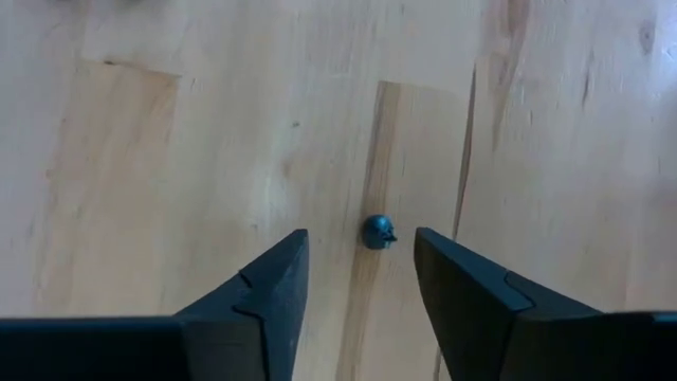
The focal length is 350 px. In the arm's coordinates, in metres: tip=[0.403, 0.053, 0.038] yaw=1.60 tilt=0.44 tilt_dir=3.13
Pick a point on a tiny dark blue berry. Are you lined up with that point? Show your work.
Tiny dark blue berry: pixel (378, 230)
Spot straight below the gripper: (359, 237)
Offset right in the image ≈ 0.008 m
Offset up in the image ≈ 0.004 m
Image right, in the arm's axes = (cos(yaw), sin(yaw)) = (cos(1.60), sin(1.60)) = (-0.029, 1.000)
Image up, in the arm's axes = (-sin(yaw), cos(yaw)) = (-1.000, -0.029)
Move = offset right · image right + offset up · image up = 0.008 · (-0.029, 1.000) + 0.004 · (-1.000, -0.029) = (-0.004, 0.008) m
Target = tip + move = (0.403, 0.053) + (-0.004, 0.008) = (0.399, 0.061) m
Length of the move = √((-0.004)² + 0.008²) = 0.009 m
Lined up (within 0.02 m)? 0.009 < 0.02, so yes
